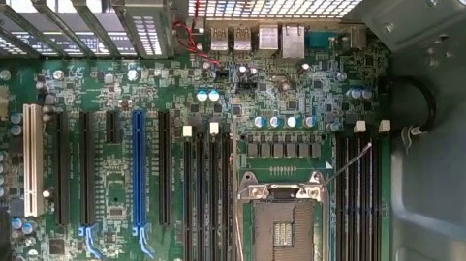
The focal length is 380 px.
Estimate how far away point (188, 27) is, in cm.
27.5
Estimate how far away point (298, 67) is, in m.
0.309
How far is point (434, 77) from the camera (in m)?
0.259
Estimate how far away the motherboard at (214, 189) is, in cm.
30.5
